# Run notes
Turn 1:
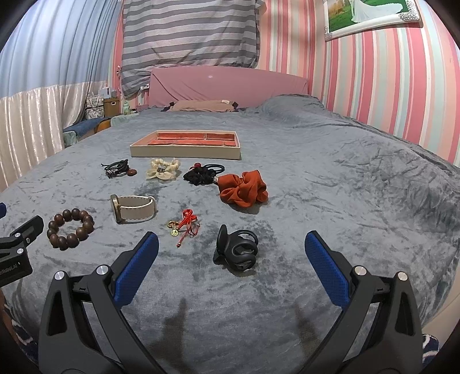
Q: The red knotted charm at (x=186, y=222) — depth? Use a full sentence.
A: By my estimate, the red knotted charm at (x=186, y=222) is 23.2 cm from the camera.
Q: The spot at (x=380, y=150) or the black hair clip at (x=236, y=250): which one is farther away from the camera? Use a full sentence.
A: Ranking the spot at (x=380, y=150) and the black hair clip at (x=236, y=250) by depth, the farther comes out as the spot at (x=380, y=150).
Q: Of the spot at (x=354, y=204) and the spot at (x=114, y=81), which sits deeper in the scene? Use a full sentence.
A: Between the spot at (x=354, y=204) and the spot at (x=114, y=81), the one lying at greater depth is the spot at (x=114, y=81).
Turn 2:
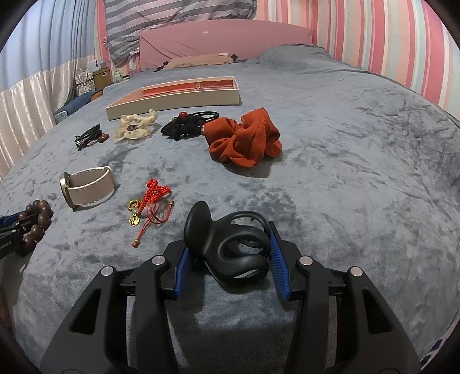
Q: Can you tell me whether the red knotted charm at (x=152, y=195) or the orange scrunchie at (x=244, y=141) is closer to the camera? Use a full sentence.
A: Looking at the red knotted charm at (x=152, y=195) and the orange scrunchie at (x=244, y=141), what sits nearer the lens is the red knotted charm.
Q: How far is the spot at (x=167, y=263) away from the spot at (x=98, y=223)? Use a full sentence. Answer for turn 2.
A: The estimated distance from the spot at (x=98, y=223) to the spot at (x=167, y=263) is 10.7 cm.
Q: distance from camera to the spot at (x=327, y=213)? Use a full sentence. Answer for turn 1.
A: By my estimate, the spot at (x=327, y=213) is 29.2 cm from the camera.
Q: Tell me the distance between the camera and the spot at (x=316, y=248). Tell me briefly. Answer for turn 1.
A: The spot at (x=316, y=248) sits 8.7 cm from the camera.
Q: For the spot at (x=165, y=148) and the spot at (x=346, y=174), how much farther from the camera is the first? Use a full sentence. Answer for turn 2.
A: From the viewpoint, the spot at (x=165, y=148) is farther than the spot at (x=346, y=174) by approximately 3.2 cm.
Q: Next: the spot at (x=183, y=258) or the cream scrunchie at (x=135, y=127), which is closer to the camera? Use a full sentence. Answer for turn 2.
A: Checking the spot at (x=183, y=258) against the cream scrunchie at (x=135, y=127), the one with less depth is the spot at (x=183, y=258).
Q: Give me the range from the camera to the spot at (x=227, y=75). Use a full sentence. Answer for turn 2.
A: The z-distance from the camera to the spot at (x=227, y=75) is 73.6 cm.
